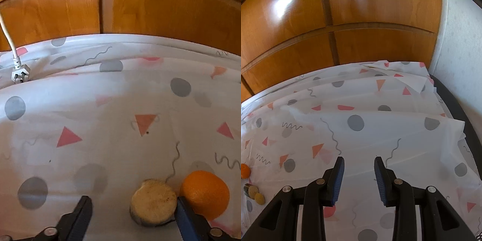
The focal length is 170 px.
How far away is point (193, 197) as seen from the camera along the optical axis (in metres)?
0.097

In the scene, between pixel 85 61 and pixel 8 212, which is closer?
pixel 8 212

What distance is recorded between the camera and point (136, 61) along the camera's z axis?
8.37 inches

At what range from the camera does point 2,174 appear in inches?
5.12

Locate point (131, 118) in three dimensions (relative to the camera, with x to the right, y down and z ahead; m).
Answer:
(0.012, -0.002, 0.181)

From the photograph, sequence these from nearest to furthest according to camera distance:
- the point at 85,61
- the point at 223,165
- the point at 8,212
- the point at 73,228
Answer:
the point at 73,228 → the point at 8,212 → the point at 223,165 → the point at 85,61

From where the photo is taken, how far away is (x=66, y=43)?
289 mm

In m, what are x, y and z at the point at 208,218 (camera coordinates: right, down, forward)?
(0.064, 0.069, 0.093)

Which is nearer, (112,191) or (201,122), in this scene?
(112,191)

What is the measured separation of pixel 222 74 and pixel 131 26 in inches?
7.62

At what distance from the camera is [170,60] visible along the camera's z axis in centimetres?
21.5

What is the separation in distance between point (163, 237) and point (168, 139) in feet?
0.312

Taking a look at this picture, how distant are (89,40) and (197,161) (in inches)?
10.93

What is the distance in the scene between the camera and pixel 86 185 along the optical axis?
0.419ft

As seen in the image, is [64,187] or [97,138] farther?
[97,138]

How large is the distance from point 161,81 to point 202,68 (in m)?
0.070

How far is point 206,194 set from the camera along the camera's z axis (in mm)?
94

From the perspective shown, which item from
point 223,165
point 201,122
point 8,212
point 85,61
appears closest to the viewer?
point 8,212

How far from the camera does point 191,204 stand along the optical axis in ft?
0.315

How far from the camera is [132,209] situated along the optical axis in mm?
99

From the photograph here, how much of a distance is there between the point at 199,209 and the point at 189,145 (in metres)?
0.078

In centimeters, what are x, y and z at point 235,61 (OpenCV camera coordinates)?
(25.5, -15.1, 30.0)

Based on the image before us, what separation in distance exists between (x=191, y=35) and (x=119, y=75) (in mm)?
214
